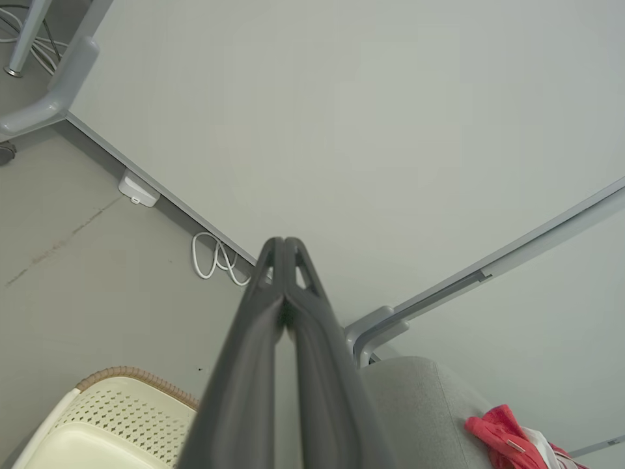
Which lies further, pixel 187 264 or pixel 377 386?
pixel 187 264

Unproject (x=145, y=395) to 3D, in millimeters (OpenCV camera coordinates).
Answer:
(-219, 211, 403)

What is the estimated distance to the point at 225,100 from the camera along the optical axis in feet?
2.070

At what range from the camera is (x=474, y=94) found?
24.33 inches

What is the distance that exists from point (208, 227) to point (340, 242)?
13.38 inches

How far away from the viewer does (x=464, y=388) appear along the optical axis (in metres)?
0.661

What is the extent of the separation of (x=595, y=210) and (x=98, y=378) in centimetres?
101.3

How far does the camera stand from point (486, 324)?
963 millimetres

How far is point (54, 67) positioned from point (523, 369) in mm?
1681

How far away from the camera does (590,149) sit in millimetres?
670

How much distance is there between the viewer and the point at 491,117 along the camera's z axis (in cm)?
64.1

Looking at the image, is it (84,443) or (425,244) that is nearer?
(84,443)

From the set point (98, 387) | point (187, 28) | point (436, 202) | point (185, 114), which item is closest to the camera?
point (98, 387)

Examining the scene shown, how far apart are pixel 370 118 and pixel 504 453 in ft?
2.049

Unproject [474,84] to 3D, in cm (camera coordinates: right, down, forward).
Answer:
(31.0, -28.7, 60.8)

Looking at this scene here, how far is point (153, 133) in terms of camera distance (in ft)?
2.197

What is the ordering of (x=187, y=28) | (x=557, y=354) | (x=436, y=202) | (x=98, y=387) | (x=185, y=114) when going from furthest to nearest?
1. (x=557, y=354)
2. (x=436, y=202)
3. (x=185, y=114)
4. (x=187, y=28)
5. (x=98, y=387)

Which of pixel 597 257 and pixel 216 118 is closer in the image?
pixel 216 118

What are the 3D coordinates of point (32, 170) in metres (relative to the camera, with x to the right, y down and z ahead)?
(-0.564, -0.129, 0.587)

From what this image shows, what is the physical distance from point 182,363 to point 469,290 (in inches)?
29.53

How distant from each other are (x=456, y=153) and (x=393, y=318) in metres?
0.512

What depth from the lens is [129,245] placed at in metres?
0.667

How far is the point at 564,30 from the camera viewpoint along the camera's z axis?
1.818 ft
